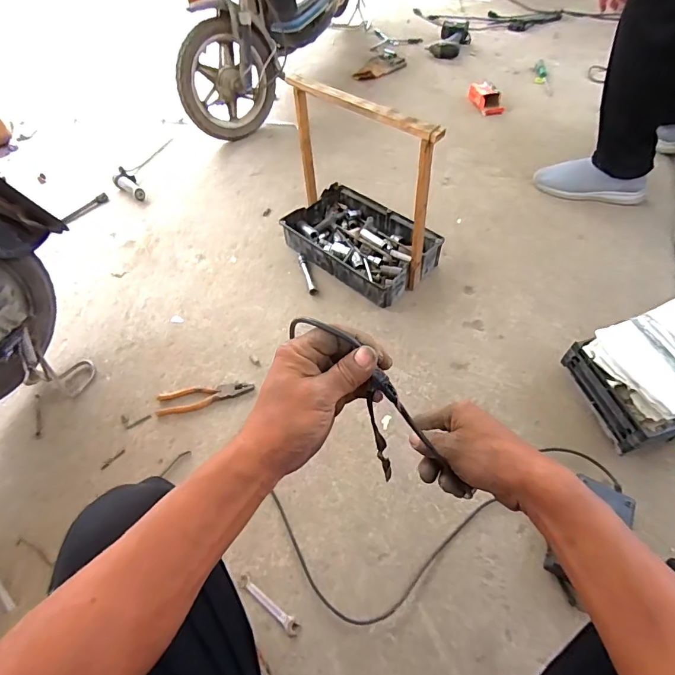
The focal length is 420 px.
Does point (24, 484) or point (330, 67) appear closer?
point (24, 484)

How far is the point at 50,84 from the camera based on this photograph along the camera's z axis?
5.158 feet

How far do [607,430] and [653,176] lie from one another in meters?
0.731

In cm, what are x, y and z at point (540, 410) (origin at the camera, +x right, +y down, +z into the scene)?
(38.5, 13.9, 79.9)

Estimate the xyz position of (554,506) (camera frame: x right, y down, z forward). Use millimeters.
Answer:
(163, 127, 317)

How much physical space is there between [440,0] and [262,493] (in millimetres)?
2141

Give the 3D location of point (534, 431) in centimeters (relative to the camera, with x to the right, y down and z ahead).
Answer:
(35.7, 17.1, 76.6)

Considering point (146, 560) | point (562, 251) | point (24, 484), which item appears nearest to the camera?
point (146, 560)

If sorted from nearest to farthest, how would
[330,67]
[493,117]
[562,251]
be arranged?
[562,251]
[493,117]
[330,67]

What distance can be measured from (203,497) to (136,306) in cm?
77.8

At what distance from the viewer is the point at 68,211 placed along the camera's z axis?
1152mm

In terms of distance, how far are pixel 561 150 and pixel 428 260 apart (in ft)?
2.093

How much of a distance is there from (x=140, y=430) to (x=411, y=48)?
63.27 inches

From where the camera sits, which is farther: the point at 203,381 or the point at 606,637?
the point at 203,381

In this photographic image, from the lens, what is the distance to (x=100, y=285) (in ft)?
3.256

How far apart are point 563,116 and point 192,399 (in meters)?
1.346

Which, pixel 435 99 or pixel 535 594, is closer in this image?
pixel 535 594

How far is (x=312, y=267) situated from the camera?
1.001m

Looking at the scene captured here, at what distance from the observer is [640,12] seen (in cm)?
77.8

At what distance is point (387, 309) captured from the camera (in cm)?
93.9

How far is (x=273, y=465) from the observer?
309 mm

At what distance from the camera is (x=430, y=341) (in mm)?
885

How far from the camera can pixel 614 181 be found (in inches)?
40.20
